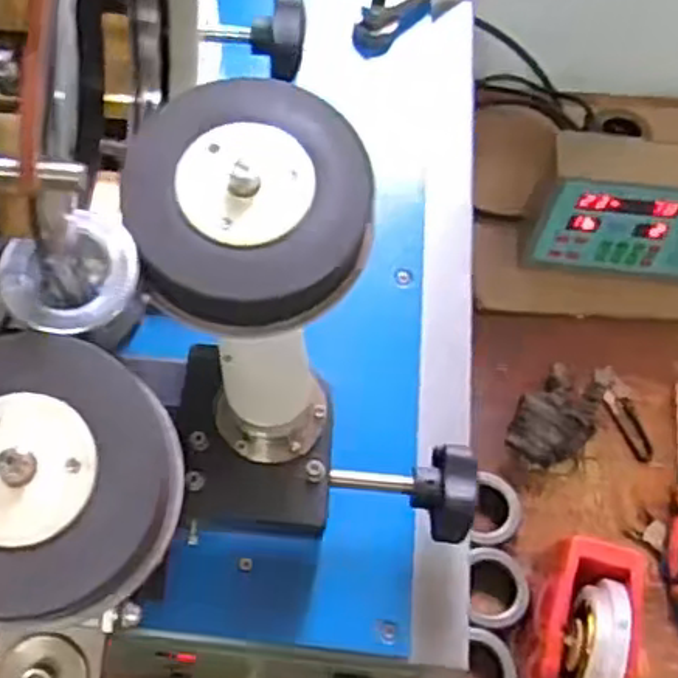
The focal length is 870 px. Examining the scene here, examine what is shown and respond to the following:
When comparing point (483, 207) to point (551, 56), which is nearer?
point (483, 207)

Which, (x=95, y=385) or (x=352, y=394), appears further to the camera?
(x=352, y=394)

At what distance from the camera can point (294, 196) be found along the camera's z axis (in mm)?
453

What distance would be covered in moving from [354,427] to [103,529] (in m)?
0.294

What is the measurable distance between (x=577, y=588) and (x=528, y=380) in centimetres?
21.7

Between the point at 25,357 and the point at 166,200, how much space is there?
108 mm

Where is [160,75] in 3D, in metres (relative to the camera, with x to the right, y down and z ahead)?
(-0.125, -0.183, 0.595)

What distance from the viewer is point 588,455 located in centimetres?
86.4

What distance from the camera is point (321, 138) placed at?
0.467 meters

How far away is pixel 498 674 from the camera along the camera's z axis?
0.742 meters

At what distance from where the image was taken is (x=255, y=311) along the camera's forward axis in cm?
44.7

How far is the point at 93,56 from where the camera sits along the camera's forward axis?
56.7 cm

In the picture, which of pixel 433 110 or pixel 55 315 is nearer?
pixel 55 315

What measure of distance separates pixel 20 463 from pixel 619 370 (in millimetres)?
682

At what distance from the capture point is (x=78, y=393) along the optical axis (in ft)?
1.328

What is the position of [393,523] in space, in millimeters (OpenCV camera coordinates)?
(35, 125, 605)

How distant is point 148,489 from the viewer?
15.69 inches

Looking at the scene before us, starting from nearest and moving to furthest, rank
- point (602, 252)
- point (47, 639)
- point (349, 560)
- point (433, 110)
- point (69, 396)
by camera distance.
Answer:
1. point (69, 396)
2. point (47, 639)
3. point (349, 560)
4. point (433, 110)
5. point (602, 252)

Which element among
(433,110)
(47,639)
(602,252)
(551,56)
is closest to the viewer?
(47,639)

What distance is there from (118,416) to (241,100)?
0.613 feet

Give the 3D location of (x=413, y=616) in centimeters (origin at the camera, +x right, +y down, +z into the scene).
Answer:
(4.8, 18.9, 61.0)

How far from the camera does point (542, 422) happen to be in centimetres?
82.4

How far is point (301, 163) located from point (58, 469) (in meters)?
0.200
